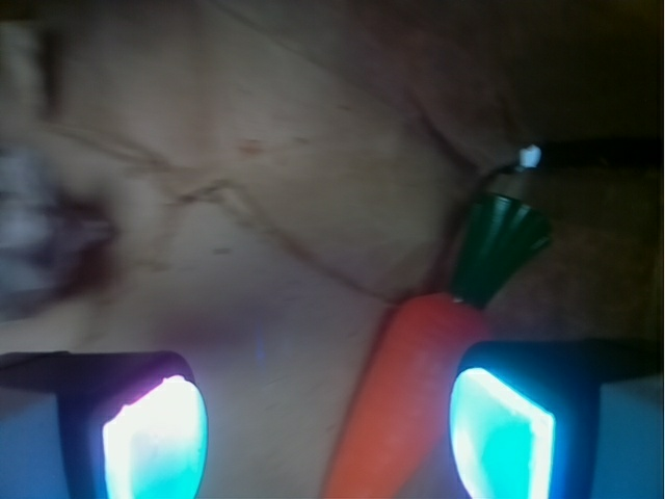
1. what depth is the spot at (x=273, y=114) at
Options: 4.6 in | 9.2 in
4.6 in
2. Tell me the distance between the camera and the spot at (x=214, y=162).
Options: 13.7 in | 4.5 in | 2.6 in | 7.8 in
4.5 in
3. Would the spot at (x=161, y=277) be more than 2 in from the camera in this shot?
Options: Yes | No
Yes
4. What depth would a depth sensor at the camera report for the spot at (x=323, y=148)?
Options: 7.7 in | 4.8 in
4.8 in
